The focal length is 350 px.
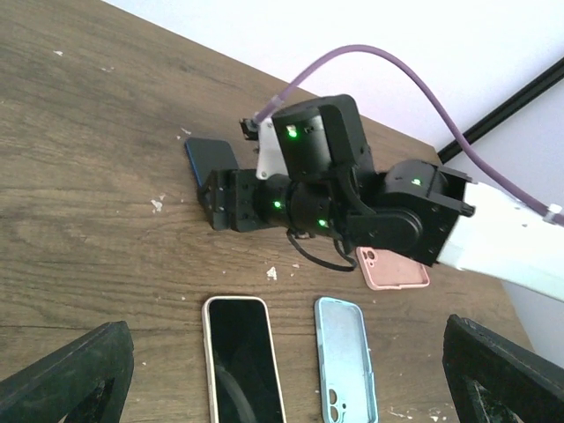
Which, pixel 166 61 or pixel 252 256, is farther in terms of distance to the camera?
pixel 166 61

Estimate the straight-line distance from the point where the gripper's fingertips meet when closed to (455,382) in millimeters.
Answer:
45

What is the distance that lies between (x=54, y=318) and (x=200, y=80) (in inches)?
16.76

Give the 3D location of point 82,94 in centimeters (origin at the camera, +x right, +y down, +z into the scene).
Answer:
(-25.5, -15.1, 42.9)

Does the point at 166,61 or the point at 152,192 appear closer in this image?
the point at 152,192

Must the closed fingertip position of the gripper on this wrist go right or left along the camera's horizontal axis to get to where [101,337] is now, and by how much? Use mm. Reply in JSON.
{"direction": "left", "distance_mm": 44}

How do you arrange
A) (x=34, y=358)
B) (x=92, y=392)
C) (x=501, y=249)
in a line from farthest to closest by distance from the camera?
(x=34, y=358) → (x=501, y=249) → (x=92, y=392)

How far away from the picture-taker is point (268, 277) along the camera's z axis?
0.438 m

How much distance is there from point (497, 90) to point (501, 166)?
0.191 m

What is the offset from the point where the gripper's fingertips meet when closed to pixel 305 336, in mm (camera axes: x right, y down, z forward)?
(24, 114, 326)

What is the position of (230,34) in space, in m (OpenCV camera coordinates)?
(-0.101, -0.330, 0.630)

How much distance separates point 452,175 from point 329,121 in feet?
0.362

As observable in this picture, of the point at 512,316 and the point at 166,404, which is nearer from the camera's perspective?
the point at 166,404

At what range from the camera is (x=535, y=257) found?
0.798 feet

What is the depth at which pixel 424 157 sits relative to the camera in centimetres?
91.9

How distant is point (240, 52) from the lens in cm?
66.2

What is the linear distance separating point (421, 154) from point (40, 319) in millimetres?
886

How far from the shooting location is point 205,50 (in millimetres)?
630

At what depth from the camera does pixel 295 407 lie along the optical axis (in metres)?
0.366

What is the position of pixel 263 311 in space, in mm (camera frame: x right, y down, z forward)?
(-25, 111, 394)

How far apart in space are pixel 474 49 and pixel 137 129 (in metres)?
0.703

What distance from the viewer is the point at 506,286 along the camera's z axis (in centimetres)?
81.2

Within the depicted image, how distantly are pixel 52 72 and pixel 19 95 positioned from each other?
2.34 inches

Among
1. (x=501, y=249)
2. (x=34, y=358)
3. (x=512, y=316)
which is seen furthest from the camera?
(x=512, y=316)

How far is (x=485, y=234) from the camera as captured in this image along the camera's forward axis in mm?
248

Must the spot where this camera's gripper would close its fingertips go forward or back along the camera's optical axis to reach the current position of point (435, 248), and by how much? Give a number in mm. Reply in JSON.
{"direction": "forward", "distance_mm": 168}

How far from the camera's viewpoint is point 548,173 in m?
0.788
